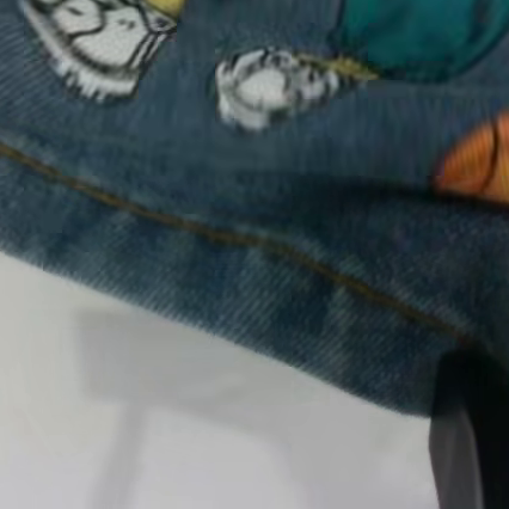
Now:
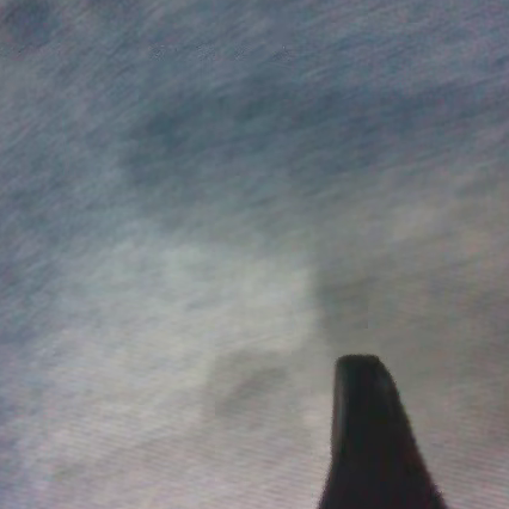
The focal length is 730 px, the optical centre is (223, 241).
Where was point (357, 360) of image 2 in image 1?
on the gripper
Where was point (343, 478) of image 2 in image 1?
on the gripper
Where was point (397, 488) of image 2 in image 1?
on the gripper
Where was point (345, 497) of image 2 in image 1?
on the gripper
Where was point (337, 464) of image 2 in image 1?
on the gripper
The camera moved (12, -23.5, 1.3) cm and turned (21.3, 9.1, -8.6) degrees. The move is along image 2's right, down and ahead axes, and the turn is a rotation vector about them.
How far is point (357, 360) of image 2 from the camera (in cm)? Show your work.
Match in image 1: it moves with the camera, so can't triangulate
Estimated depth: about 12.3 cm
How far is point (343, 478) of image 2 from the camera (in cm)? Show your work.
Match in image 1: it moves with the camera, so can't triangulate
Estimated depth: about 8.9 cm
